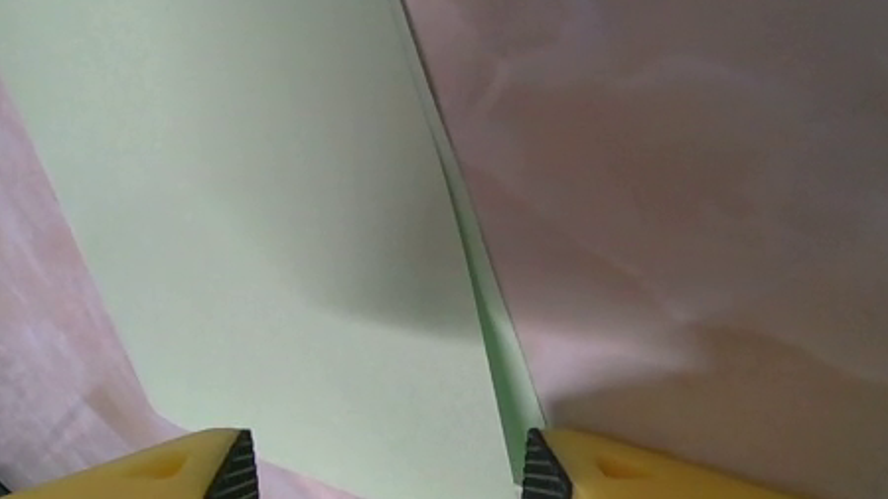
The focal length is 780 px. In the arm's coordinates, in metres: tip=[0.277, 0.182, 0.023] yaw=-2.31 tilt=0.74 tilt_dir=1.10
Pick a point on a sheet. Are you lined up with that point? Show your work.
Sheet: at (210, 46)
Going straight down, the gripper lands at: (458, 397)
Gap right in the picture ≈ -0.040 m
Gap up in the picture ≈ 0.038 m
Picture right, in the arm's axes = (cos(yaw), sin(yaw)) = (cos(-2.31), sin(-2.31)) = (-0.674, -0.739)
Picture up, in the arm's axes = (-sin(yaw), cos(yaw)) = (0.739, -0.674)
Move = gap right * picture right + gap up * picture up = -0.040 * (-0.674, -0.739) + 0.038 * (0.739, -0.674) = (0.055, 0.004) m
New position = tip + move = (0.277, 0.182) + (0.055, 0.004) = (0.332, 0.186) m
Length of the move = sqrt(0.055^2 + 0.004^2) = 0.055 m
Lined up (within 0.02 m)? 0.055 >= 0.02, so no
